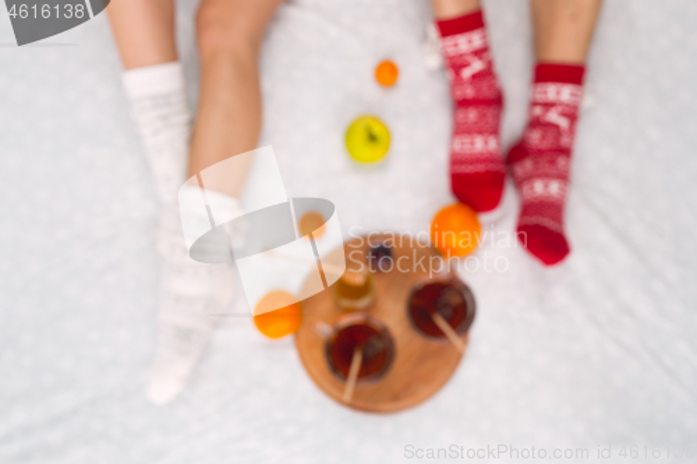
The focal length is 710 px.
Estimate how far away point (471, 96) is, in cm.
103.9
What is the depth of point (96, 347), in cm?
99.4
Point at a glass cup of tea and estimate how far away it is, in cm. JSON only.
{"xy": [360, 340], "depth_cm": 88.7}
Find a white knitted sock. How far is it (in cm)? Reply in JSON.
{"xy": [180, 272], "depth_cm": 95.9}
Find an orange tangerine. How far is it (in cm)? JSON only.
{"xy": [455, 230], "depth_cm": 98.0}
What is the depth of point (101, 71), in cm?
109.4
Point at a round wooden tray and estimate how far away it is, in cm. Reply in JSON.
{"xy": [392, 312], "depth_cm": 93.7}
